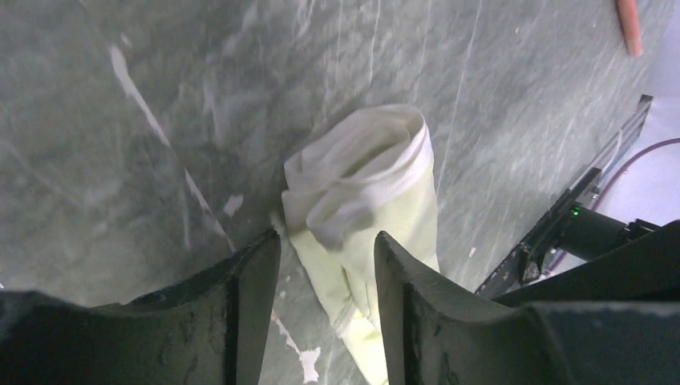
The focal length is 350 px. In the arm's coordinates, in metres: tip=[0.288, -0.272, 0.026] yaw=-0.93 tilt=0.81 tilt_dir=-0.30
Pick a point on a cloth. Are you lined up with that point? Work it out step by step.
Cloth: pixel (360, 192)
Where the gripper would land if lowered straight down: (324, 235)
Offset right in the picture ≈ 0.010 m
Offset up in the picture ≈ 0.021 m
Picture right, in the arm's axes = (cos(yaw), sin(yaw)) = (cos(-0.93), sin(-0.93)) = (0.598, -0.802)
Picture up, in the arm's axes = (-sin(yaw), cos(yaw)) = (0.802, 0.598)
Move = offset right · picture right + offset up · picture up = 0.010 · (0.598, -0.802) + 0.021 · (0.802, 0.598) = (0.023, 0.005) m
New position = tip + move = (0.288, -0.272) + (0.023, 0.005) = (0.311, -0.267) m
Length of the move = √(0.023² + 0.005²) = 0.024 m
Lined up (within 0.02 m)? 0.024 ≥ 0.02, so no
